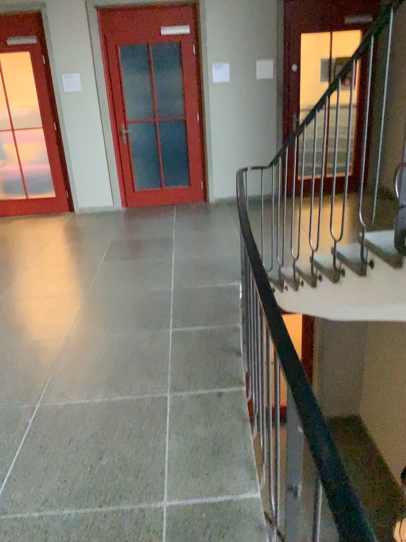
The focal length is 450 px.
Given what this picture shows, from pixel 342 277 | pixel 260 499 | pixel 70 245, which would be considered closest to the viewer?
pixel 260 499

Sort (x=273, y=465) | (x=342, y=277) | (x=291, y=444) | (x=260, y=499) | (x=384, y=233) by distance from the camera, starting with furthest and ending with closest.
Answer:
1. (x=342, y=277)
2. (x=384, y=233)
3. (x=260, y=499)
4. (x=273, y=465)
5. (x=291, y=444)

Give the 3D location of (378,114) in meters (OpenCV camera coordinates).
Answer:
(0.72, -0.62, 1.85)

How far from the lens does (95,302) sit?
3.53 m

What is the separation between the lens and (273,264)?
136 inches

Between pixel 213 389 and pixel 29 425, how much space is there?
95cm

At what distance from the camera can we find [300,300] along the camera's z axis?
2836mm

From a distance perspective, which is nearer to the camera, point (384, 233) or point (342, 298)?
point (384, 233)

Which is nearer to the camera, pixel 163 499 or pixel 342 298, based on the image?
pixel 163 499

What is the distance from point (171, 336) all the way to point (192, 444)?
1.00 meters

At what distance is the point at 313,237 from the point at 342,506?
4046mm

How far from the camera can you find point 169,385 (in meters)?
2.49

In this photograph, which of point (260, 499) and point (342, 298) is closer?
point (260, 499)

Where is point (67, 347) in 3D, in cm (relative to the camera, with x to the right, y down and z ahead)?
(-87, 53, 293)

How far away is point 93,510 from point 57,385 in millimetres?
913

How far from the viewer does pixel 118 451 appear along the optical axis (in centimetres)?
206

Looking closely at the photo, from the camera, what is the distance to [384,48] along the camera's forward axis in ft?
5.85

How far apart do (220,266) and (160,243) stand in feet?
3.07

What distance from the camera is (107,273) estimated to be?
13.4ft

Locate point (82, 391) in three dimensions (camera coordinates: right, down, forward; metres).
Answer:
(-0.66, 0.70, 2.48)

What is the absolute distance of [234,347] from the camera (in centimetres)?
281

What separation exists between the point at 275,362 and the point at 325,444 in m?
0.51

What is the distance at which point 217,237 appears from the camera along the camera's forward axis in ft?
15.9
